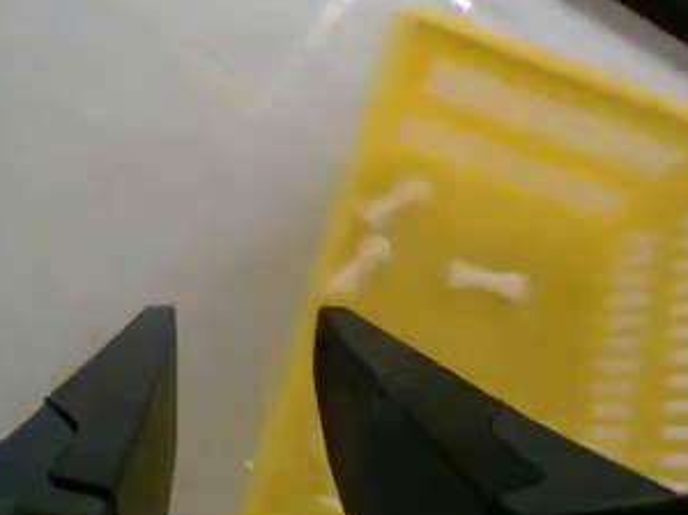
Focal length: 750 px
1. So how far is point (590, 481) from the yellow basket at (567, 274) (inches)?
The distance is about 7.9 inches.
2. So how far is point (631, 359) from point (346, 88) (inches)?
The distance is about 4.8 inches.
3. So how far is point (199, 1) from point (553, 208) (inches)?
The distance is about 5.5 inches.
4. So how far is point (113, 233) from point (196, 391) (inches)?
The distance is about 2.2 inches.
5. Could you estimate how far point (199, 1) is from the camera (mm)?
Somewhere near 257 millimeters.
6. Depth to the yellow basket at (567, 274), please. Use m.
Maybe 0.260 meters.
